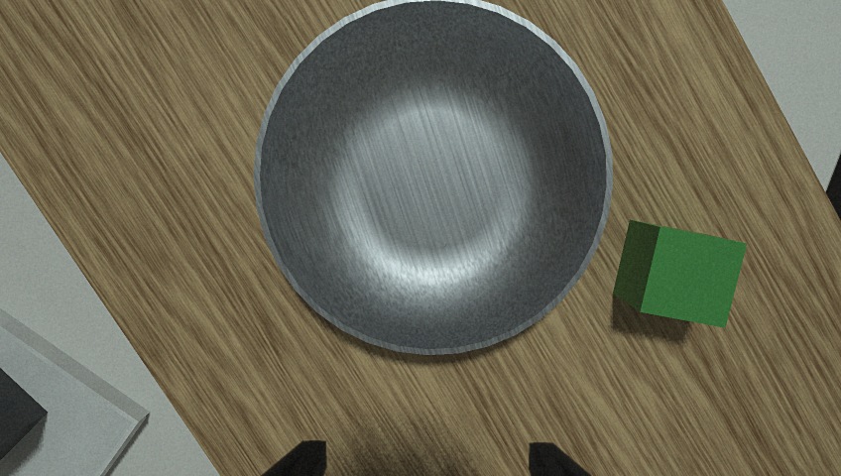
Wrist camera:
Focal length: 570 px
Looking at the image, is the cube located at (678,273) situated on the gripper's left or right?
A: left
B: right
B
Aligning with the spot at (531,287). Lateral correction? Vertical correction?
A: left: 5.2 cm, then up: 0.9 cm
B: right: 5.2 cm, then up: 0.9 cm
B
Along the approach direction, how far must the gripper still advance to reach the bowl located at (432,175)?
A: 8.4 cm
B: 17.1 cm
B
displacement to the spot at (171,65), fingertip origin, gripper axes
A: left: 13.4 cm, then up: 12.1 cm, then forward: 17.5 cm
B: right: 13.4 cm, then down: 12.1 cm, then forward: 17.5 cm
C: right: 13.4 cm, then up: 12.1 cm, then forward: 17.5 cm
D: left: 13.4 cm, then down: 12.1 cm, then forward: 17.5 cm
A
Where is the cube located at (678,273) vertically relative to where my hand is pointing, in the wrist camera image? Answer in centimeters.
Up: 2.0 cm
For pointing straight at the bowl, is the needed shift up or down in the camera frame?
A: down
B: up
B
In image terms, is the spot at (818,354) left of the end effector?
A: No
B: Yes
A
